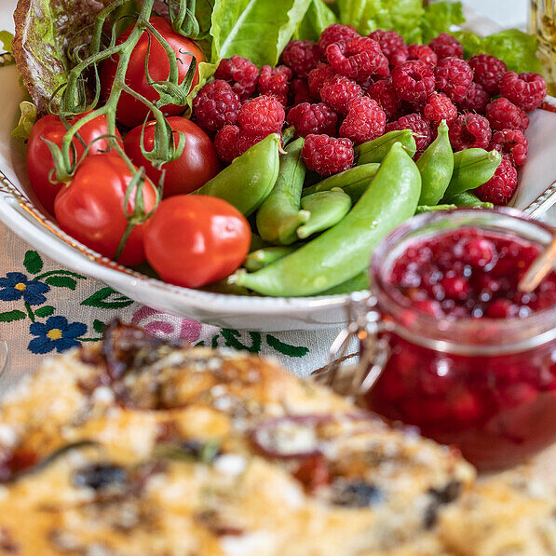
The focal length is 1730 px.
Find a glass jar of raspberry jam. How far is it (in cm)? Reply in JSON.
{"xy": [480, 333], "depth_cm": 53.6}
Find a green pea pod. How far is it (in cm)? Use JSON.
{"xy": [345, 236], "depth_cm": 62.9}
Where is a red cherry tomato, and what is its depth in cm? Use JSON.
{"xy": [102, 207], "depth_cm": 62.3}
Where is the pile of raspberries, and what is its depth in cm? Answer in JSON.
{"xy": [372, 100], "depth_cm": 69.4}
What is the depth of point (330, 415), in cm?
54.2
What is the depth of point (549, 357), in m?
0.552
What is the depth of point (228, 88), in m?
0.696
